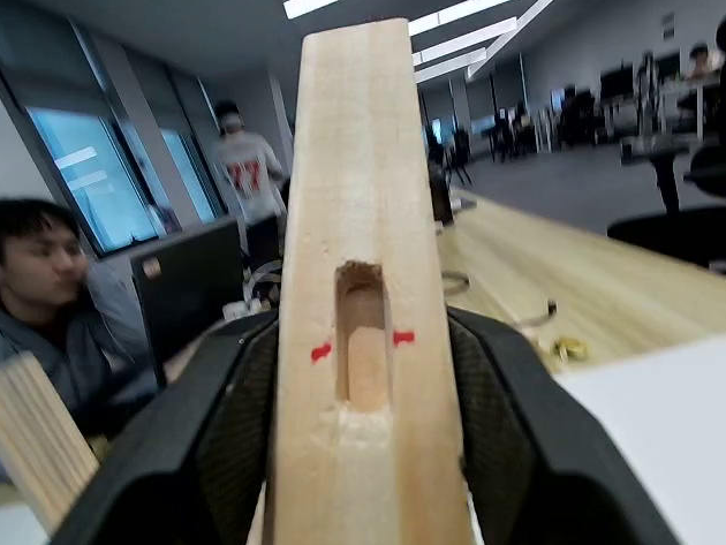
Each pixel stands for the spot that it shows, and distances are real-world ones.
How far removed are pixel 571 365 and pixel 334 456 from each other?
0.440 metres

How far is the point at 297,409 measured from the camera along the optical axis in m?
0.072

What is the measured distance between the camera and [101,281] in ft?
2.772

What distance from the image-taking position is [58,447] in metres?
0.194

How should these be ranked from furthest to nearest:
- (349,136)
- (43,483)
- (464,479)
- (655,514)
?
(43,483) → (349,136) → (464,479) → (655,514)

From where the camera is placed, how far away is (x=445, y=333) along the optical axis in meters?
0.078

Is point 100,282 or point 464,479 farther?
point 100,282

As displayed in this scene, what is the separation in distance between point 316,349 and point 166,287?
2.176 ft

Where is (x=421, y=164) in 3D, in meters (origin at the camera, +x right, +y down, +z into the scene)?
(0.016, -0.030, 0.100)

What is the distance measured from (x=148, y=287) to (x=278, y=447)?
63.6cm

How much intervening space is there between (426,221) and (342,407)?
0.051 m

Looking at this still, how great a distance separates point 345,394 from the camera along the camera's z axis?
75 mm

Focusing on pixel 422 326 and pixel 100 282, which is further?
pixel 100 282

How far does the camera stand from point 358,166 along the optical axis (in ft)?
0.333

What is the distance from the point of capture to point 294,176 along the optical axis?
0.102 meters

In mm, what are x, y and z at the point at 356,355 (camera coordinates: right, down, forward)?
(-1, 19, 80)

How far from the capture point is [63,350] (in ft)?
2.845

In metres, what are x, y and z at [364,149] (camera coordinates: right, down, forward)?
(0.001, -0.036, 0.104)

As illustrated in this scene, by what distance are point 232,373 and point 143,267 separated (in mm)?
628

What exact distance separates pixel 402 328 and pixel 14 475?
0.238 meters

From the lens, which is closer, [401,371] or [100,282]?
[401,371]

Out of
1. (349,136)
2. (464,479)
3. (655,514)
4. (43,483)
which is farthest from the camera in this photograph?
(43,483)

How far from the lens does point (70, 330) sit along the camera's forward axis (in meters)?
0.880
